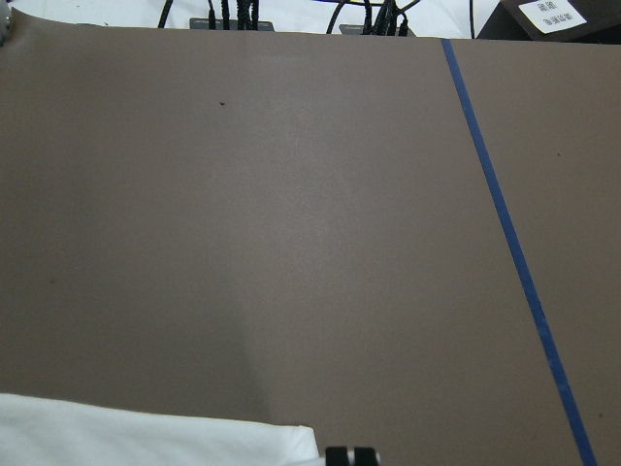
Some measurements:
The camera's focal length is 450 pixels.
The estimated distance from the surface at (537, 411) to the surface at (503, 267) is 10.1 cm.
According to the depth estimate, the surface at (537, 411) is 29.6 cm from the camera.
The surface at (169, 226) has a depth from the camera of 30.3 cm.
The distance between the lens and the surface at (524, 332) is 31.9 cm.
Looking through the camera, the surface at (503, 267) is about 33.8 cm away.
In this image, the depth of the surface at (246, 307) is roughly 29.0 cm.
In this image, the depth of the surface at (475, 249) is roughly 34.1 cm.
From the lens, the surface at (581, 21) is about 54.6 cm away.
